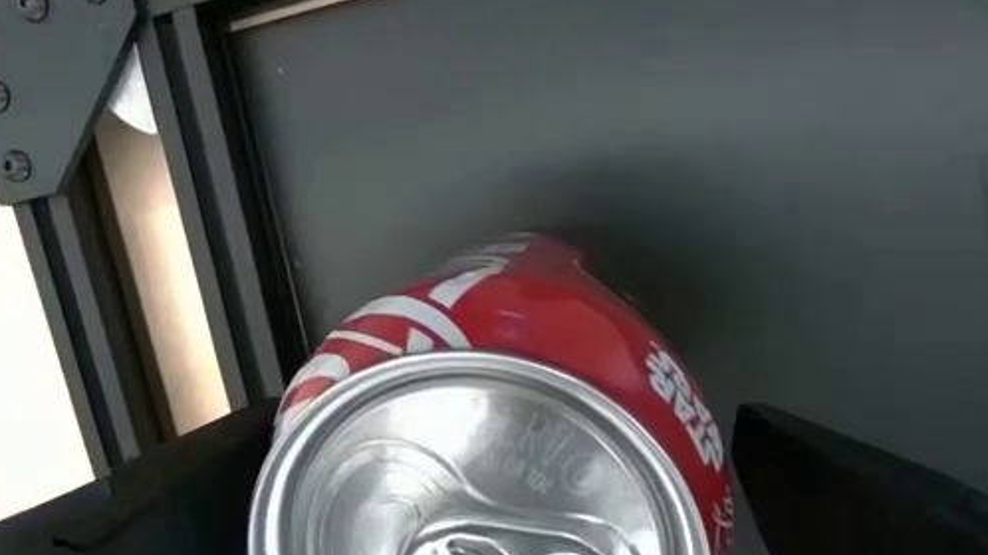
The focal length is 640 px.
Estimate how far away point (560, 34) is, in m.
0.174
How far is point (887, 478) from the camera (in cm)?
7.5
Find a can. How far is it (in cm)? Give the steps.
Position in the image: (493, 506)
Opposite edges: (272, 452), (723, 452)
Size in pixels = 723 - 272 = 451 px
Real size: about 5.2 cm
Depth = focal length * real size / size in pixels = 640 * 5.2 / 451 = 7.4 cm
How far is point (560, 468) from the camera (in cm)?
6.8
